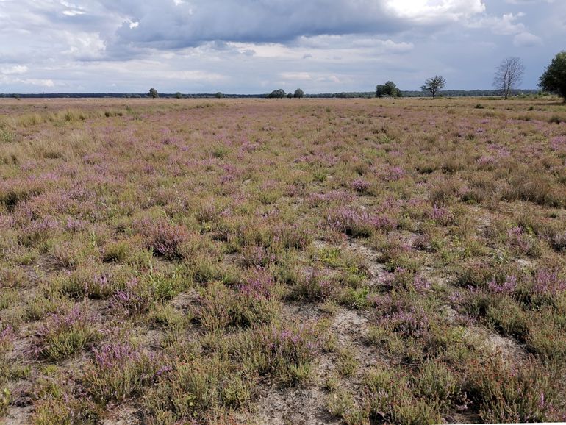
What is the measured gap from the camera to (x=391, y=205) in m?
8.67

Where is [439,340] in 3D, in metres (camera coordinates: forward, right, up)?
(3.80, 1.84, -1.50)

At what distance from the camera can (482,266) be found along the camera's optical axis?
534 cm

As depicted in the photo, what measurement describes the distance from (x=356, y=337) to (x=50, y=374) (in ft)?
11.3

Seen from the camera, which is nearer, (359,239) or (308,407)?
(308,407)

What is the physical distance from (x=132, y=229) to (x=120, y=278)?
7.07 ft

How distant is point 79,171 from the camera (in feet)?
37.2

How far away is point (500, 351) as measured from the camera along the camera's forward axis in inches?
138

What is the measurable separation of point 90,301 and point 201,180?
6.62m

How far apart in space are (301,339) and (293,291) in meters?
1.24

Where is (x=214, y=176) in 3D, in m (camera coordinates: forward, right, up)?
(11.68, -2.49, 1.32)

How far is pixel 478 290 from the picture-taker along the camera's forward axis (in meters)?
4.66

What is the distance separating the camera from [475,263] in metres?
5.52

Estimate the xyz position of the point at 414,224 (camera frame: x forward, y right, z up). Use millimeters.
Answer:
(7566, 3075, -284)

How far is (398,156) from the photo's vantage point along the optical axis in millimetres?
14680

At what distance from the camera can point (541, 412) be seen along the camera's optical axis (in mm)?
2811

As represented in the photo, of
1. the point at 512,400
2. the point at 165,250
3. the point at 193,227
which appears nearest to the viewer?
the point at 512,400

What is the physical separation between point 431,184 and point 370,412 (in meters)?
8.90

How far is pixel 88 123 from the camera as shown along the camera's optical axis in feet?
87.3

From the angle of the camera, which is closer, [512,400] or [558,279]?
[512,400]

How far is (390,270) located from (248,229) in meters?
2.95

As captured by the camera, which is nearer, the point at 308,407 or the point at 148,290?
the point at 308,407

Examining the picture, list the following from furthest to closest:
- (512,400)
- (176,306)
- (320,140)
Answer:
(320,140) → (176,306) → (512,400)
